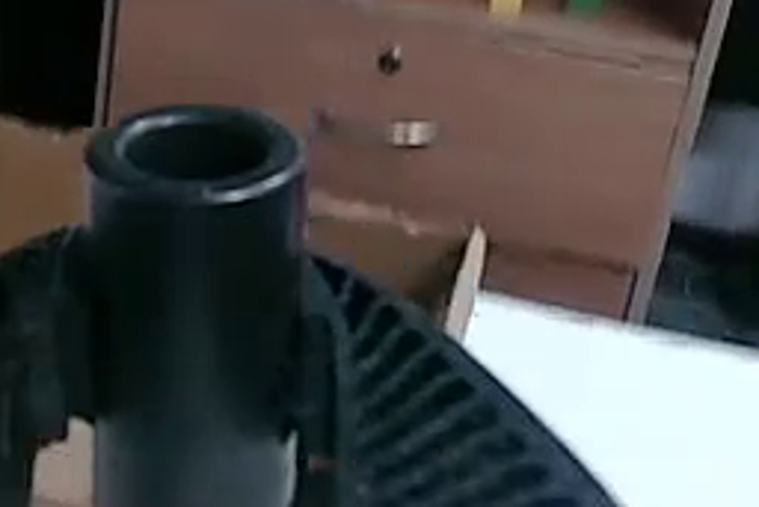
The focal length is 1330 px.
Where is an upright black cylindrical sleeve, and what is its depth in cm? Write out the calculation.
Position in the image: (194, 197)
Edges: (93, 326), (300, 326)
Apparent size = 300 - 93 = 207 px
Actual size ≈ 2.0 cm
Depth = focal length · actual size / apparent size = 1330 · 2.0 / 207 = 12.9 cm
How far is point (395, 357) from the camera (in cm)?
11.8
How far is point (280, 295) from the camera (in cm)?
12.9
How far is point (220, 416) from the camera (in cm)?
13.1
